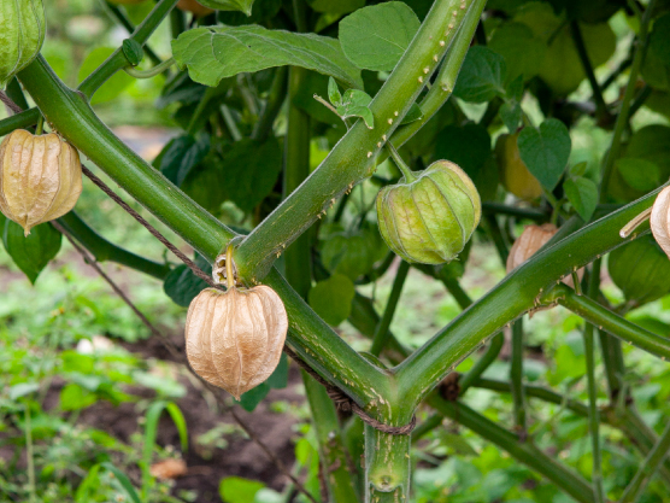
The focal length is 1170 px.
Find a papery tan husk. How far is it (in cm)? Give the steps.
Pixel: (235, 337)
Opposite edges: (212, 384), (262, 286)
Apparent size = √((262 - 212)² + (384 - 286)²) = 110 px
Actual size ≈ 4.0 cm
Depth = focal length · actual size / apparent size = 1170 · 4.0 / 110 = 42.5 cm
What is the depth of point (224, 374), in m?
0.431
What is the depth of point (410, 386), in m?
0.480
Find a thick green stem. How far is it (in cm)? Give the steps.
Pixel: (510, 299)
Opposite edges: (399, 386), (654, 193)
Apparent size = √((654 - 399)² + (386 - 193)²) = 320 px
Actual size ≈ 13.1 cm
Depth = focal length · actual size / apparent size = 1170 · 13.1 / 320 = 47.9 cm
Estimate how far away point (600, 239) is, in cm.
45.9
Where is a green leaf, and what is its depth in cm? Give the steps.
Pixel: (258, 54)
Opposite edges: (171, 47), (359, 71)
Apparent size = √((359 - 171)² + (71 - 47)²) = 190 px
Actual size ≈ 6.9 cm
Depth = focal length · actual size / apparent size = 1170 · 6.9 / 190 = 42.5 cm
